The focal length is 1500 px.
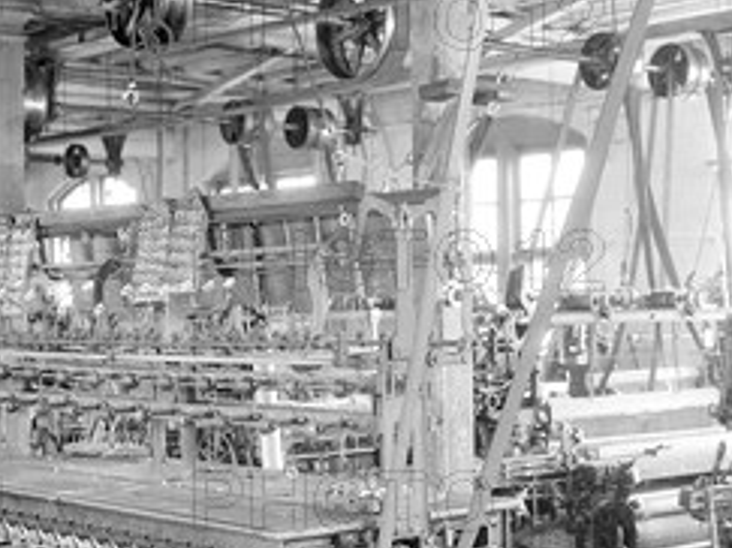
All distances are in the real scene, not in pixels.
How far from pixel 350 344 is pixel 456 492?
18.8 inches

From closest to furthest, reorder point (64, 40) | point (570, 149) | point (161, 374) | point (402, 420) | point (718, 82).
point (402, 420)
point (161, 374)
point (718, 82)
point (64, 40)
point (570, 149)

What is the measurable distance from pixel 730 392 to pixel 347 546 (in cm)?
240

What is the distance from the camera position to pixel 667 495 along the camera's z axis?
21.1ft

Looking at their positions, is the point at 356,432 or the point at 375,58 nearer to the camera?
the point at 356,432

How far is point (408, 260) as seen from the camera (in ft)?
12.5

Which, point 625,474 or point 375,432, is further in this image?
point 625,474

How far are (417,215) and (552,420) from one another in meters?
3.01

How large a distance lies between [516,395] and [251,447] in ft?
9.97

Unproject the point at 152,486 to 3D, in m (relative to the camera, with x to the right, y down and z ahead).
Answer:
(-0.65, 0.65, 4.59)

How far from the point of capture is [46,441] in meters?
6.08

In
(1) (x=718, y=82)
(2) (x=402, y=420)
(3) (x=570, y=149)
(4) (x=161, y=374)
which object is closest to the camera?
(2) (x=402, y=420)

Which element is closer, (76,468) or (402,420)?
(402,420)

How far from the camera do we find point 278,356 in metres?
4.11

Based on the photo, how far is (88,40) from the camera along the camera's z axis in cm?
1122

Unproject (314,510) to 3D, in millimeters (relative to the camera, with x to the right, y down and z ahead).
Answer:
(-133, 619, 3912)

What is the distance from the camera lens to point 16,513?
4.63 meters

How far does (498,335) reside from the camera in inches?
229

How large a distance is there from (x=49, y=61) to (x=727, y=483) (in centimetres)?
628

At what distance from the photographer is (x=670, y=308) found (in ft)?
23.9

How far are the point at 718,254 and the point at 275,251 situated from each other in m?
8.93

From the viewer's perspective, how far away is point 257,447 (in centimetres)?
594

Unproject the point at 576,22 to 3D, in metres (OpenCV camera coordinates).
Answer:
(1.60, -1.90, 11.39)
